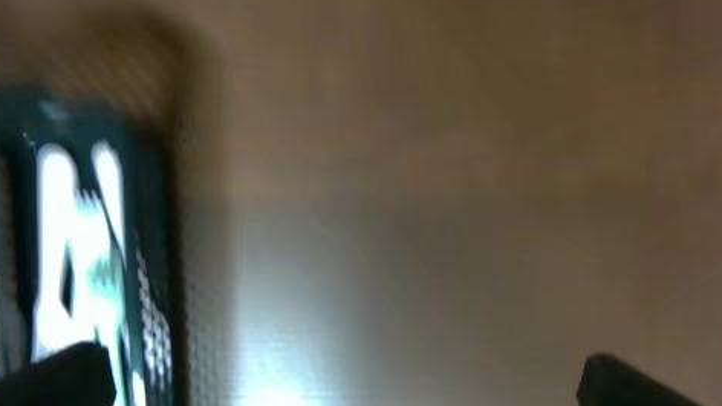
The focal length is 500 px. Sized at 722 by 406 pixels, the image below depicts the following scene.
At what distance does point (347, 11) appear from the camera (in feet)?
1.062

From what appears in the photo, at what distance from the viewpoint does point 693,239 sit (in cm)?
33.4

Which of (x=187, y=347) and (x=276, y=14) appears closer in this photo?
(x=276, y=14)

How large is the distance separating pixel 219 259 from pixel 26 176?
143 millimetres

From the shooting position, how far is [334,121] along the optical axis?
0.331m

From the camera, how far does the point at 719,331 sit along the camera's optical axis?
0.340m

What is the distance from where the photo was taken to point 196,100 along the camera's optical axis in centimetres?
33.1

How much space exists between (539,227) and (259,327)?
20.3 centimetres

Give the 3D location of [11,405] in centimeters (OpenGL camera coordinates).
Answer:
(-5.0, -2.9, -6.9)

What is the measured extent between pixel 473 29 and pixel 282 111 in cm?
13.5

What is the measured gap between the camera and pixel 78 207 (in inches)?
12.95

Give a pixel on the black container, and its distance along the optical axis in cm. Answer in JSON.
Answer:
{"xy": [164, 238], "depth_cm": 32.3}

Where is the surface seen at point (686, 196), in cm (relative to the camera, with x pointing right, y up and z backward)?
(21.3, 0.4, -33.2)

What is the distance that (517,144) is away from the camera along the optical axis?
1.083 feet

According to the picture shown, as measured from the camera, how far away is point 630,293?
0.338m

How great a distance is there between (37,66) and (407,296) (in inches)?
11.77
